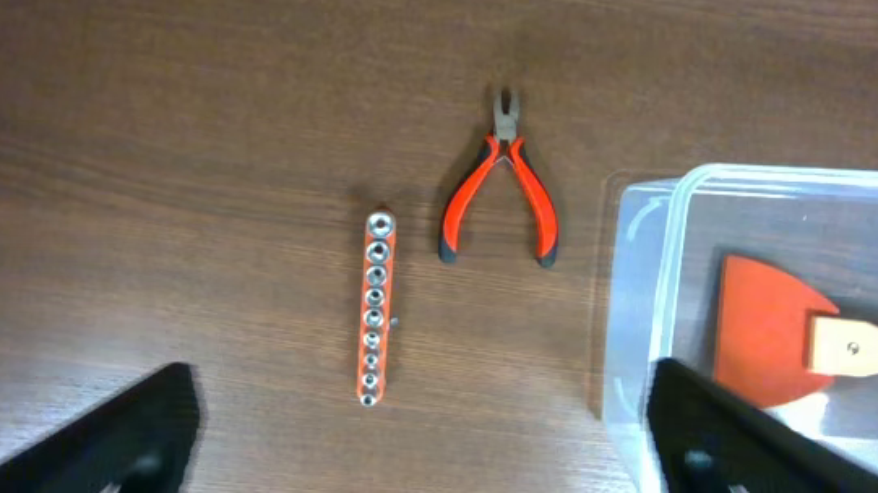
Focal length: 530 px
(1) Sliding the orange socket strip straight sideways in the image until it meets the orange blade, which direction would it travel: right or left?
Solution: right
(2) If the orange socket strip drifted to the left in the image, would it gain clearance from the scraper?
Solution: yes
